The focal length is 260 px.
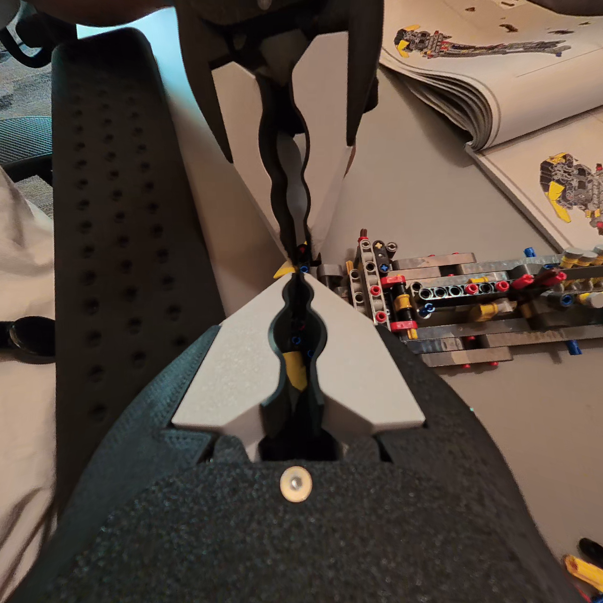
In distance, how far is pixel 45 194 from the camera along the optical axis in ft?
3.841

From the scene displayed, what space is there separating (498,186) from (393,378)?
8.57 inches

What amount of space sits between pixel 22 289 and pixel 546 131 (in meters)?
0.419

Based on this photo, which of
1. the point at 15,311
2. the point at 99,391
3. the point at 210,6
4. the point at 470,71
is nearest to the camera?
the point at 210,6

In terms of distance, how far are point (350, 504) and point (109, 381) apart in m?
0.153

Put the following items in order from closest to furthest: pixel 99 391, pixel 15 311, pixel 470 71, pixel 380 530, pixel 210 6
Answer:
1. pixel 380 530
2. pixel 210 6
3. pixel 99 391
4. pixel 15 311
5. pixel 470 71

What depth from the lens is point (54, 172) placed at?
20.6cm

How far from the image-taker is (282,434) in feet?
0.478

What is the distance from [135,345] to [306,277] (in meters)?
0.109

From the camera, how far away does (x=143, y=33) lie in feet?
0.941

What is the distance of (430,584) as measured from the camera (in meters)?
0.038

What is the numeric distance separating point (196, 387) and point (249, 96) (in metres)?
0.132

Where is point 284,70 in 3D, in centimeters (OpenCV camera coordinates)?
(-0.9, -11.8, 13.5)

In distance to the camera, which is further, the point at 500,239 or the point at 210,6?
the point at 500,239

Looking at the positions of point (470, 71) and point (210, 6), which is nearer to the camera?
point (210, 6)

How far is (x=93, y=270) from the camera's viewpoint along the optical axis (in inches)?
6.77

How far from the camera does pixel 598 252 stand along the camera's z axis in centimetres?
14.2

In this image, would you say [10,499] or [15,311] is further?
[15,311]

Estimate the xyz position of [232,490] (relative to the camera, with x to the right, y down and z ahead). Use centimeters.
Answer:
(-1.3, 3.5, 4.8)

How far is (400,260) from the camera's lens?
0.175 metres

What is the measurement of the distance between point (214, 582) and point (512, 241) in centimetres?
24.1

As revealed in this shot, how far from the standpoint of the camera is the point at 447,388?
0.237 feet

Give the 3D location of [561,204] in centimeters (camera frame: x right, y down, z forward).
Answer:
(19.3, -7.2, 19.5)
